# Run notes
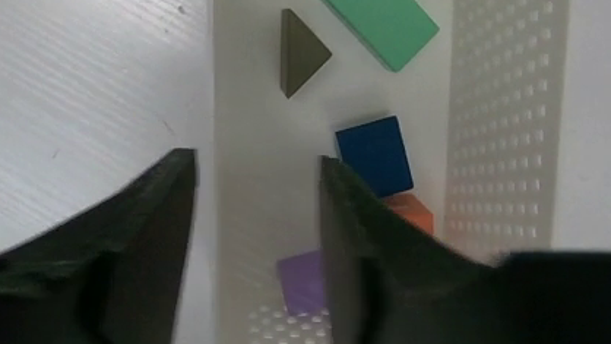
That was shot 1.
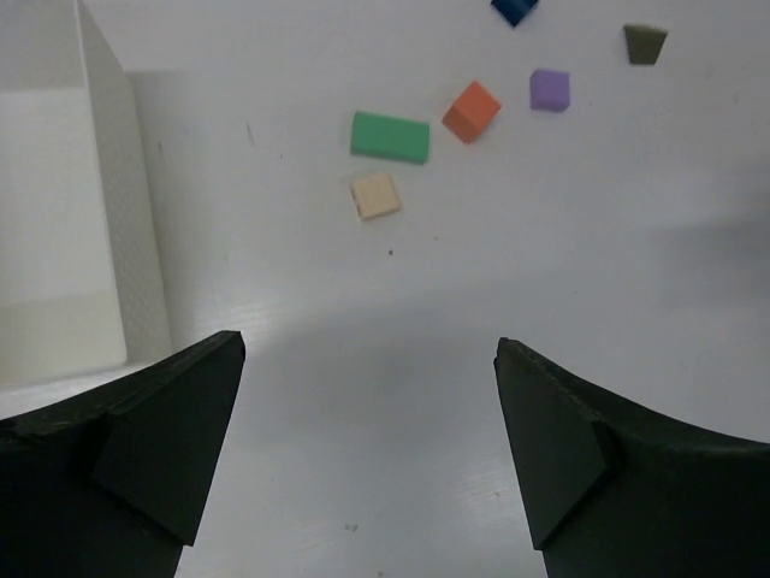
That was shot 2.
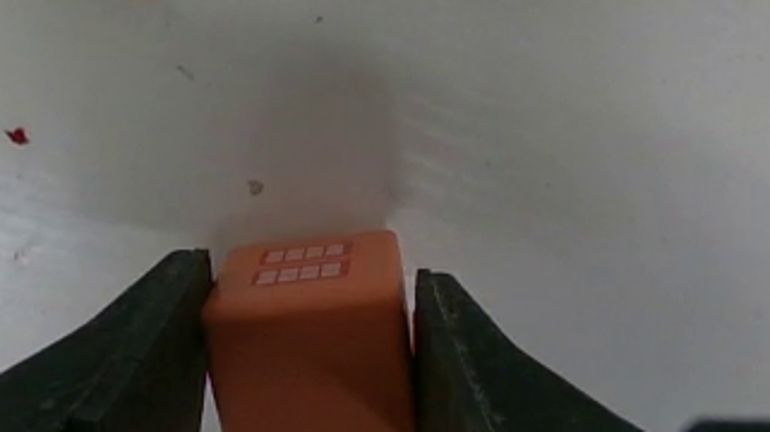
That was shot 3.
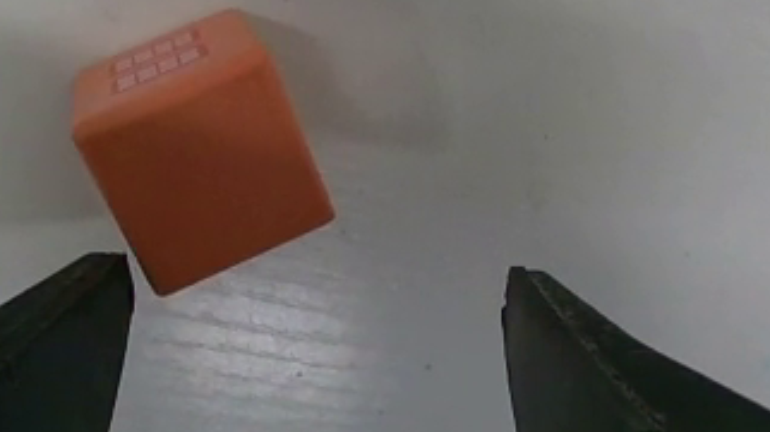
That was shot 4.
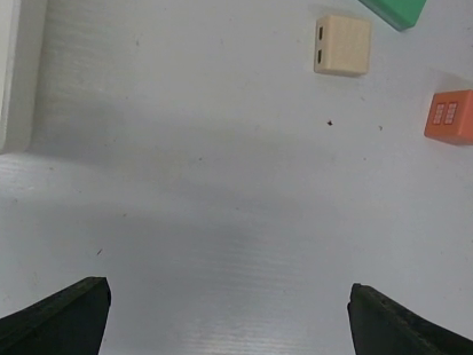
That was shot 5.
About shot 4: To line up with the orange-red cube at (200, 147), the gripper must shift left.
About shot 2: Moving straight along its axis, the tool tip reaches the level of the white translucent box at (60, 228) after 148 millimeters.
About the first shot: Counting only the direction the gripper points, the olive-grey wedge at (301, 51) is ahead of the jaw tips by 101 millimeters.
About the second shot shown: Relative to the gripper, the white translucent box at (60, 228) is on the left.
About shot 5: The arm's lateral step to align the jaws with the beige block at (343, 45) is 61 millimeters right.
